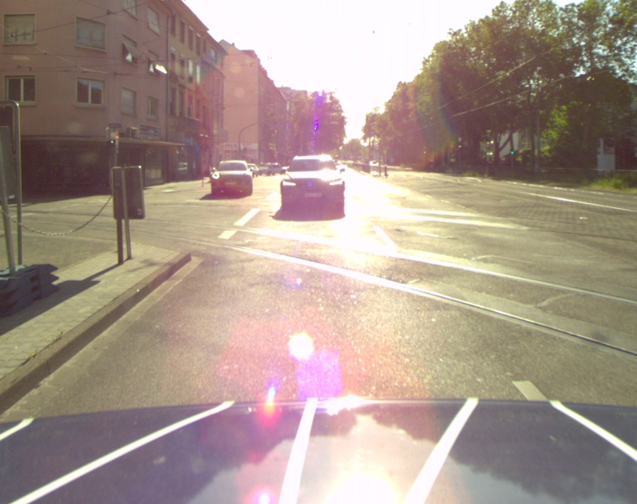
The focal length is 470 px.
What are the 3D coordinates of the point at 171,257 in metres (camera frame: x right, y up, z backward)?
(-2.49, -0.05, -8.15)

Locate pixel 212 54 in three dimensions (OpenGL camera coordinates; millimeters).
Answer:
(-10892, 20077, -45644)

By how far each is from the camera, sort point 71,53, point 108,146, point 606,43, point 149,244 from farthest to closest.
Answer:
point 606,43, point 108,146, point 71,53, point 149,244

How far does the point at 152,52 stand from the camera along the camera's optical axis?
30.4m

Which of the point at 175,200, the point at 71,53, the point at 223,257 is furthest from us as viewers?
the point at 71,53

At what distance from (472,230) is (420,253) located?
2.99 meters

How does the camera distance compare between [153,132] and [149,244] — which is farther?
[153,132]

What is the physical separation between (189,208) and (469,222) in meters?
9.23

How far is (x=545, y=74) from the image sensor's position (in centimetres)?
5092

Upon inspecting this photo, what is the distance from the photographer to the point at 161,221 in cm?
1309

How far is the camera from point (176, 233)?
10.9 metres

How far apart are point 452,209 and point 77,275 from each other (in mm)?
11938

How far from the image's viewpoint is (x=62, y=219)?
1406 cm

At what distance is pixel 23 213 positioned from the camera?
624 inches

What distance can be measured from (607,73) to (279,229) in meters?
42.4

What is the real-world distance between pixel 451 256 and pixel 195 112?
3702cm

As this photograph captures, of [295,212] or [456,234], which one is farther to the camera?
[295,212]

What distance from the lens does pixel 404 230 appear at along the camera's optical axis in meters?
11.5

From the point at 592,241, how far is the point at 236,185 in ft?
46.4

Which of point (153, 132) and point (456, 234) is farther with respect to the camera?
point (153, 132)

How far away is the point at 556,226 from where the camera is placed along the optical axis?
11506mm

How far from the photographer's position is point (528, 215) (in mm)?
13576

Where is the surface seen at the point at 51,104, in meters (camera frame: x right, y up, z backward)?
(-13.54, 7.42, -22.89)
